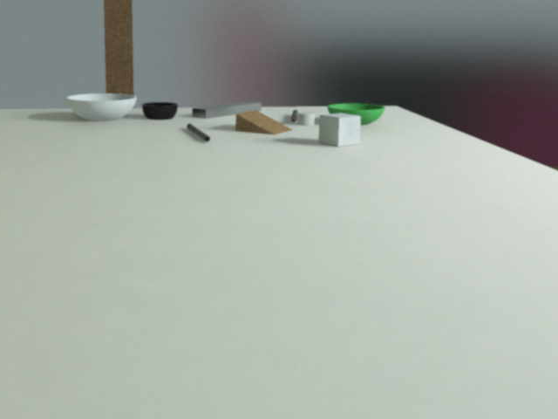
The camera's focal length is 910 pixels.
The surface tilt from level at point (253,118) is 21°.
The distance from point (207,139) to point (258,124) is 110 millimeters.
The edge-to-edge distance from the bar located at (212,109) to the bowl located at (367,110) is 147 millimeters.
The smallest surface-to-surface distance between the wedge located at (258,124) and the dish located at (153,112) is 134 millimeters.
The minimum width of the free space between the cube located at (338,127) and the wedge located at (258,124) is 86 millimeters.
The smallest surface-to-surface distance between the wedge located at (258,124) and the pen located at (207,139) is 52 millimeters.
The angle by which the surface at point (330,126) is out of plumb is 0°.
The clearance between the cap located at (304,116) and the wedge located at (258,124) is 46 millimeters.
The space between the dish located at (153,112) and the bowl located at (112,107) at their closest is 10 millimeters.
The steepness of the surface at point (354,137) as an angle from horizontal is 90°.
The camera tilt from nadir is 77°.
